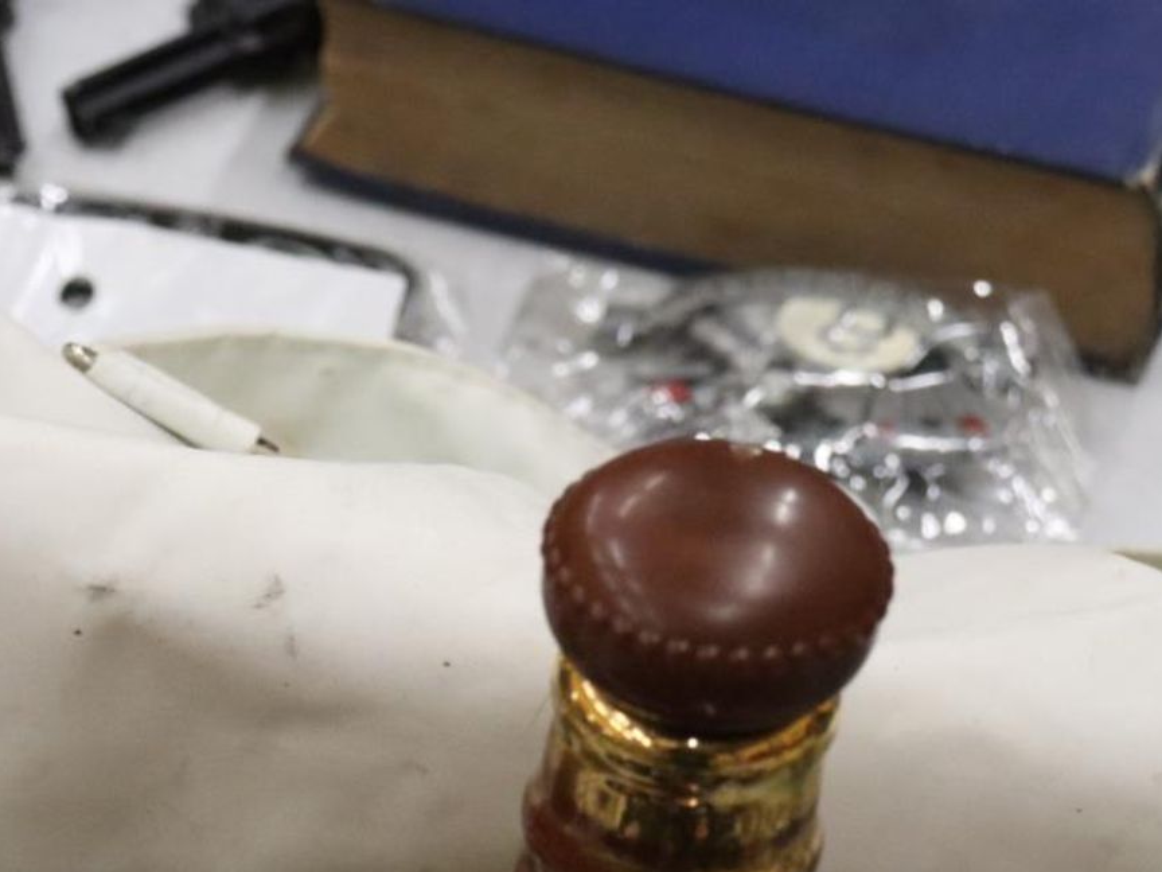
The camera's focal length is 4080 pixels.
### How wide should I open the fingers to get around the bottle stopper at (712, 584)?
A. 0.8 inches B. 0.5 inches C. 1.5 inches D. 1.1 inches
C

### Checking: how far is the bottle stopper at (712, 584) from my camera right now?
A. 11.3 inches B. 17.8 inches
B

